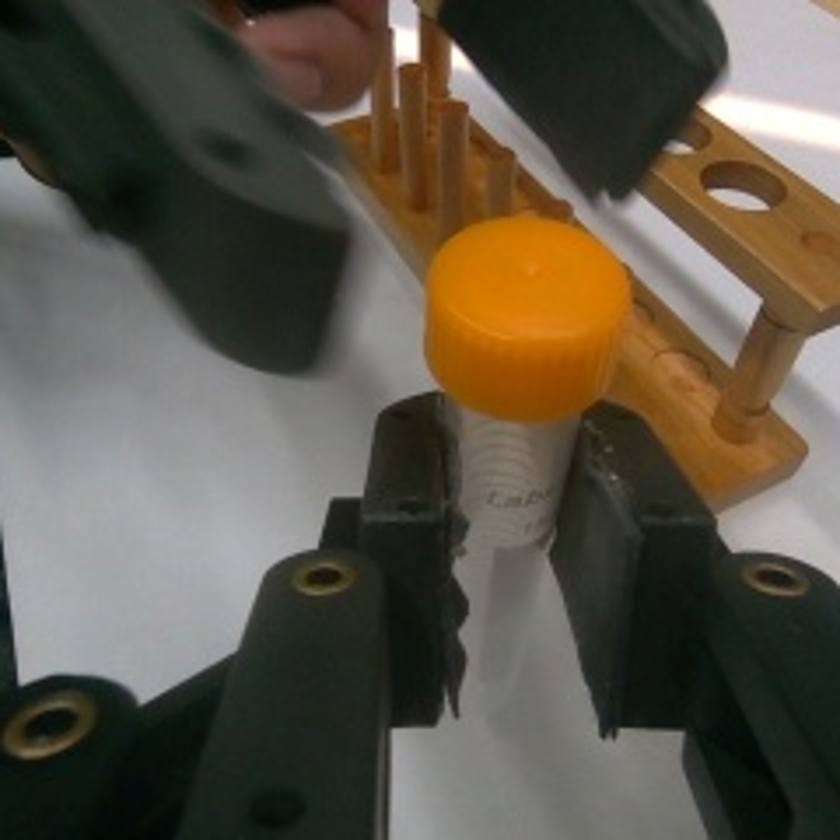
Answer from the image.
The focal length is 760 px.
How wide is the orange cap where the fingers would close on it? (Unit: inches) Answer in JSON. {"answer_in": 0.6}
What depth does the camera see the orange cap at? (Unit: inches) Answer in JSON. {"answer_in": 2.5}
